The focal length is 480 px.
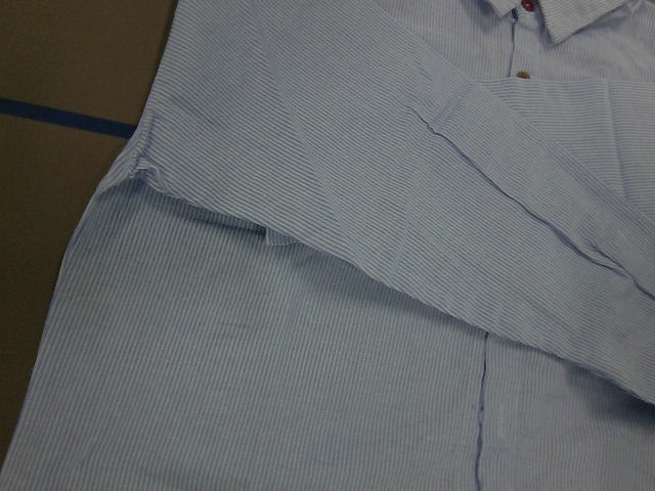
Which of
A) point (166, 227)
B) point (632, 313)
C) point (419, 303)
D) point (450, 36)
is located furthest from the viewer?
point (450, 36)

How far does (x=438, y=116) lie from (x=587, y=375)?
21.0 centimetres

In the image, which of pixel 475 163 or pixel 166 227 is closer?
pixel 166 227

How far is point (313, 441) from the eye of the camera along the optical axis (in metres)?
0.279

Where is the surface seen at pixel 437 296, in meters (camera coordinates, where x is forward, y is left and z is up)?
(0.312, -0.072, -0.031)

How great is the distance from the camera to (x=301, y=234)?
298 millimetres

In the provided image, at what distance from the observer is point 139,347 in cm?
27.1

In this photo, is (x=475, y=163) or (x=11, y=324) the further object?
(x=475, y=163)

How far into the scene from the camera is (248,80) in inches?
12.70

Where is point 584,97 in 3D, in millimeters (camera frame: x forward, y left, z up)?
(378, -205, 120)

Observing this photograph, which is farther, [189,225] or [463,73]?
[463,73]

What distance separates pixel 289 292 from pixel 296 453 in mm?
94

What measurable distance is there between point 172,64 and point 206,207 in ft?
0.330

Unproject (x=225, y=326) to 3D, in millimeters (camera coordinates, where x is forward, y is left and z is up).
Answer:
(282, 61, -47)

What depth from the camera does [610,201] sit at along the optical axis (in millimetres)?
361

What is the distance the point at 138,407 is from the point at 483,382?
21.0 cm

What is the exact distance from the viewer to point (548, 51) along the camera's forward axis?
38.6cm

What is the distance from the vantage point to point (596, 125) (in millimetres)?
373

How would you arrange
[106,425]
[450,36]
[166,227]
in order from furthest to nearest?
[450,36], [166,227], [106,425]

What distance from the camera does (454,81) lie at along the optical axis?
1.168 feet

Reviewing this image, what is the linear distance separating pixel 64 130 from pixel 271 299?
16.2 cm

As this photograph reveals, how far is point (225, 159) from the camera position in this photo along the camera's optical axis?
1.002 ft

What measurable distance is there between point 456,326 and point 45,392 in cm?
24.6
